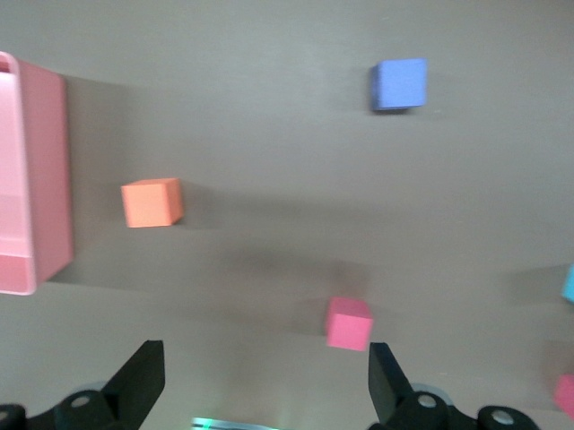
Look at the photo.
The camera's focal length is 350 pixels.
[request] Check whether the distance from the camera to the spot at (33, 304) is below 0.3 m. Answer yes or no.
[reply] No.
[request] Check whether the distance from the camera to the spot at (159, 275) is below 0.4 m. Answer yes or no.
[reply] No.
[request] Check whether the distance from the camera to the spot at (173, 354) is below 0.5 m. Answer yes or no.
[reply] No.
